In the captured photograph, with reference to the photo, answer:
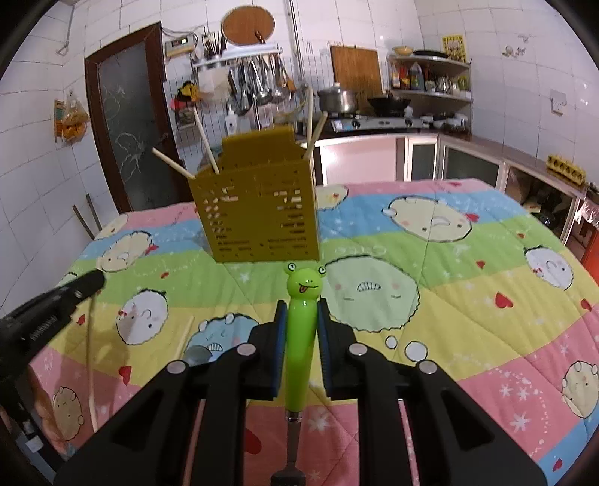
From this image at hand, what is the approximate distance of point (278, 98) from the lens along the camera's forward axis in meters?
1.30

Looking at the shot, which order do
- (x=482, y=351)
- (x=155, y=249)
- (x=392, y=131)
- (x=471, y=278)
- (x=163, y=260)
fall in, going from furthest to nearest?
(x=392, y=131), (x=155, y=249), (x=163, y=260), (x=471, y=278), (x=482, y=351)

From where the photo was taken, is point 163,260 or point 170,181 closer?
point 163,260

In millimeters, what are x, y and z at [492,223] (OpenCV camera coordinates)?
(325, -37, 290)

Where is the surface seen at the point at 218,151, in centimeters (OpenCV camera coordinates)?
(-50.7, -58.4, 128.2)

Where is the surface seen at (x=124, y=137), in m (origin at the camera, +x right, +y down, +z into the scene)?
(-1.245, -0.766, 1.142)

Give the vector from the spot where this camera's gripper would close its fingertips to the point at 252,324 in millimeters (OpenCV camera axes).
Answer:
(-50, 44, 92)

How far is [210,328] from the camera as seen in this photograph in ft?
0.73

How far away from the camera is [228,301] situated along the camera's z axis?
253mm

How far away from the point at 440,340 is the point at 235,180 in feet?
0.89

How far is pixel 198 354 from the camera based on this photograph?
0.639ft

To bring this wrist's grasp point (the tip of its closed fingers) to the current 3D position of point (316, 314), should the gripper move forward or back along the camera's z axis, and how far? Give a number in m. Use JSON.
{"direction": "back", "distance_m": 0.020}

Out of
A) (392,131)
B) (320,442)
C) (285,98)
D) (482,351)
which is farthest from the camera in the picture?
(285,98)

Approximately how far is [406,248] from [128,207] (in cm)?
185.8

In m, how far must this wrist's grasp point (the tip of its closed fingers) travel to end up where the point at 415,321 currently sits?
0.14

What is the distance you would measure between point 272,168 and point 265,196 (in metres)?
0.03

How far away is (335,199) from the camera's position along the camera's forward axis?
423 mm

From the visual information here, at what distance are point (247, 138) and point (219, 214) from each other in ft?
0.37

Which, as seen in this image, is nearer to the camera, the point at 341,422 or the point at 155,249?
the point at 341,422

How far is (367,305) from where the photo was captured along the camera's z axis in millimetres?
223

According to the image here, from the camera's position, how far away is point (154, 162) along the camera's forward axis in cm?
132.9

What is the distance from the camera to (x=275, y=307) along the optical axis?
0.24 metres

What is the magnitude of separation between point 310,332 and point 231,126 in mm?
1544

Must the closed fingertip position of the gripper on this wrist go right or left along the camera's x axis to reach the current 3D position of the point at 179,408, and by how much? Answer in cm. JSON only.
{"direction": "left", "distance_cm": 3.5}

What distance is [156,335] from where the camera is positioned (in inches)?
8.48

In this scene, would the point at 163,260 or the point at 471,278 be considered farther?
the point at 163,260

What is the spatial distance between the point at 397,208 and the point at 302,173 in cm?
20.9
